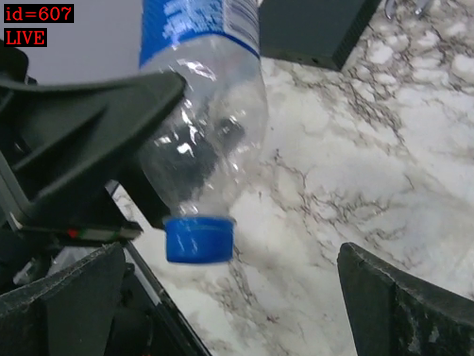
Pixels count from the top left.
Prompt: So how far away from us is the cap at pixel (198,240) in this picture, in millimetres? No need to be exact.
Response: Approximately 150 mm.

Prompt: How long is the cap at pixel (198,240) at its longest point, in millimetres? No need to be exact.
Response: 28 mm or so.

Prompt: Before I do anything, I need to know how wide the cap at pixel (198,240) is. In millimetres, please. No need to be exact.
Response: I'd estimate 20 mm.

